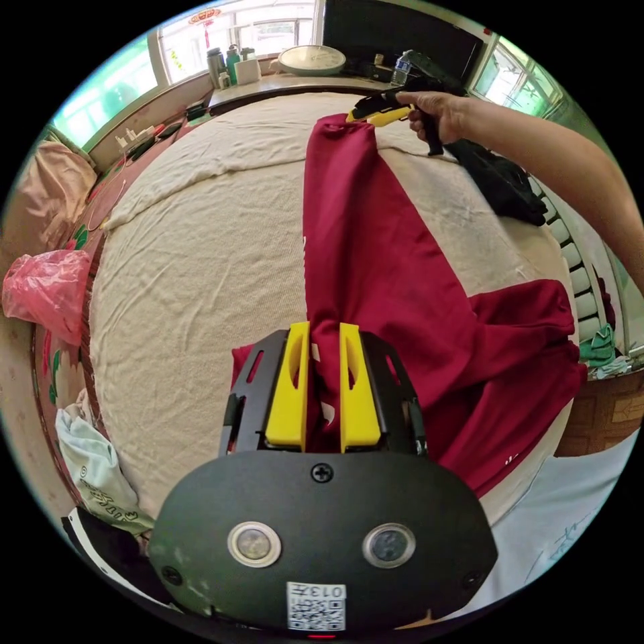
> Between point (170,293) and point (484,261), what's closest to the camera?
point (170,293)
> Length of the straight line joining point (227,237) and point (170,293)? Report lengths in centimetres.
about 10.3 cm
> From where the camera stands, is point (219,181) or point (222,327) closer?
point (222,327)
